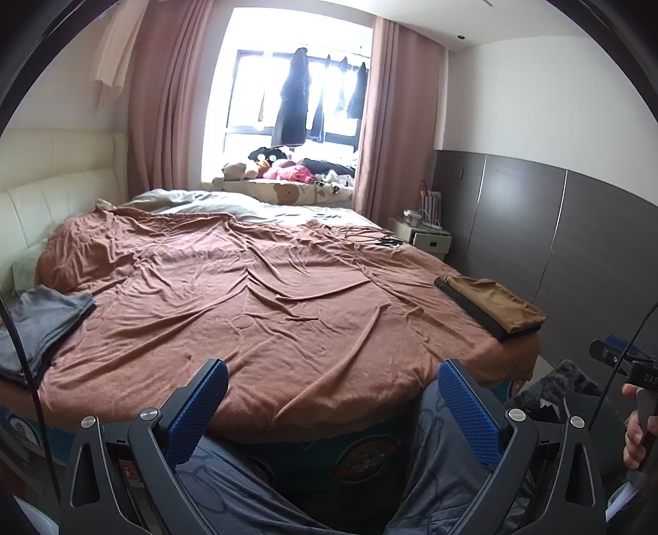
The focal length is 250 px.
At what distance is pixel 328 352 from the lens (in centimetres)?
46.3

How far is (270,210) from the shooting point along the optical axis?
1.558 m

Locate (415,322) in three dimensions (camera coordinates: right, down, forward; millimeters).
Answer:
(210, 91, 592)

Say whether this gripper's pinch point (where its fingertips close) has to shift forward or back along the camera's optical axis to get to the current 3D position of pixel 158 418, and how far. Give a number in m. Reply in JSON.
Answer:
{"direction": "back", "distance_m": 0.066}

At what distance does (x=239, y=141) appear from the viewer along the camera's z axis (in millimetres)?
2245

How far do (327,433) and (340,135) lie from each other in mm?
2737

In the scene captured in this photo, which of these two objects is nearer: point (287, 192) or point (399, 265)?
point (399, 265)

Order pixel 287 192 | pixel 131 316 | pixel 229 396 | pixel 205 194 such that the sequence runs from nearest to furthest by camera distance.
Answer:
pixel 229 396 → pixel 131 316 → pixel 205 194 → pixel 287 192

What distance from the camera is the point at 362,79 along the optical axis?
1.830m

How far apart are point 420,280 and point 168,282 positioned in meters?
0.821

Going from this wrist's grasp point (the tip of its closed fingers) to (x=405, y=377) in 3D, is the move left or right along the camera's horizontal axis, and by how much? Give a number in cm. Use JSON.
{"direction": "right", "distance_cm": 13.4}

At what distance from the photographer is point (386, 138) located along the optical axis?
1735mm

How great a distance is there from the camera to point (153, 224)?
0.968m

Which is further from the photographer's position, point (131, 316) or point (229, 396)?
point (131, 316)

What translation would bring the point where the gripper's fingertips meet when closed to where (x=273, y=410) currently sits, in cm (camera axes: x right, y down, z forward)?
(-8.2, 14.7, 19.7)

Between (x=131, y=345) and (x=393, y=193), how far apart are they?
6.735ft

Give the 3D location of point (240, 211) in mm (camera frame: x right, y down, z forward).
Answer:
(-481, -396, 1253)

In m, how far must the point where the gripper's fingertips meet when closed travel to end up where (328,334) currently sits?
0.392

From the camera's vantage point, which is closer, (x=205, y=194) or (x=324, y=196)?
(x=205, y=194)

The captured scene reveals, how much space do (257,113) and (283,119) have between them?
0.468 metres

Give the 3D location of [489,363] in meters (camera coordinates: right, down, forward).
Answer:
(0.370, 0.181, 0.482)

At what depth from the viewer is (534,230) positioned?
3.858 ft

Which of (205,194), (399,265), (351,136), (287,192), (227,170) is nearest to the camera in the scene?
(399,265)

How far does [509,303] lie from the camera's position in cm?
62.4

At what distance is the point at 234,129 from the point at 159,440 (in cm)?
277.5

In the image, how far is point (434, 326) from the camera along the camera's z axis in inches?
22.86

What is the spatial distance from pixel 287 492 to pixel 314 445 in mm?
176
